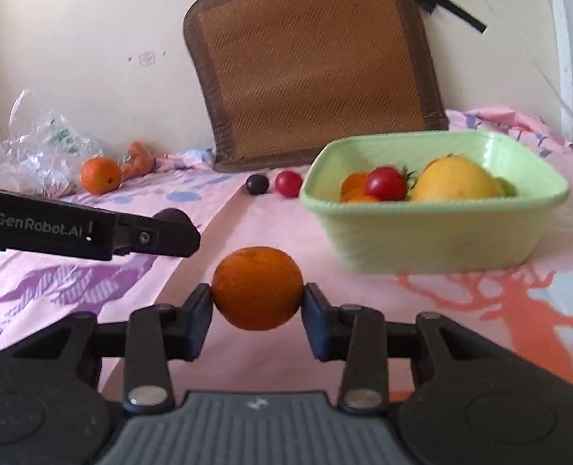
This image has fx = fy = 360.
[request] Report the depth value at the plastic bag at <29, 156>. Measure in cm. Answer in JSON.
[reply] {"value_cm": 55.7}
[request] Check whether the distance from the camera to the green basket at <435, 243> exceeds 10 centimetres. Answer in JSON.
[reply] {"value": true}
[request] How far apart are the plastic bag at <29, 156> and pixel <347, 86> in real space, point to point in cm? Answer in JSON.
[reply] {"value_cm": 59.5}
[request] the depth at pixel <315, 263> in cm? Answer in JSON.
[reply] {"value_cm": 24.6}
